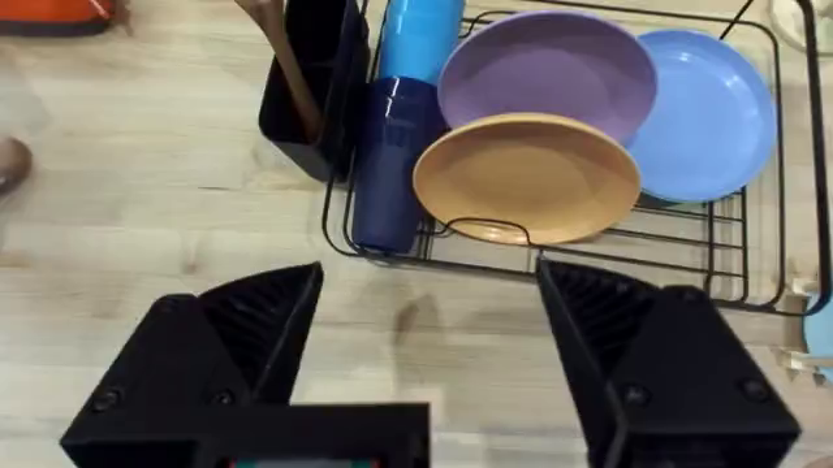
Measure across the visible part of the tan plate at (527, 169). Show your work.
Actual size ≈ 16.8 cm
Edges: (424, 152), (635, 199)
Size in pixels = sqrt((635 - 424)^2 + (199 - 152)^2) = 216 px
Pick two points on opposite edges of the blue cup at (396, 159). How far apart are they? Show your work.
Actual size ≈ 15.0 cm
Edges: (380, 250), (412, 80)
Size in pixels = sqrt((412 - 380)^2 + (250 - 80)^2) = 173 px
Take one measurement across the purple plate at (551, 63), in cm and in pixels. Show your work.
Actual size ≈ 16.1 cm
Edges: (447, 64), (656, 82)
Size in pixels = sqrt((656 - 447)^2 + (82 - 64)^2) = 210 px
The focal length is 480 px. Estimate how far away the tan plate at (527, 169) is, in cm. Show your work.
Distance = focal length * actual size / size in pixels = 480 * 16.8 / 216 = 37.3 cm
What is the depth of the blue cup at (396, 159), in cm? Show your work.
Distance = focal length * actual size / size in pixels = 480 * 15.0 / 173 = 41.6 cm
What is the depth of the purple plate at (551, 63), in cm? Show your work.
Distance = focal length * actual size / size in pixels = 480 * 16.1 / 210 = 36.8 cm
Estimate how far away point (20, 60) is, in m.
0.53
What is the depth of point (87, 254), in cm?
47.8
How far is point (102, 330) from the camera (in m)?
0.46
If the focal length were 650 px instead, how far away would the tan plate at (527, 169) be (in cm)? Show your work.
Distance = focal length * actual size / size in pixels = 650 * 16.8 / 216 = 50.6 cm
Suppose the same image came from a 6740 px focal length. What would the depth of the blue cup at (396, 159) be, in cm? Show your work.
Distance = focal length * actual size / size in pixels = 6740 * 15.0 / 173 = 584.4 cm
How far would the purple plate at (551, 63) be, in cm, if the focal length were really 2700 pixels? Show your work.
Distance = focal length * actual size / size in pixels = 2700 * 16.1 / 210 = 207.0 cm
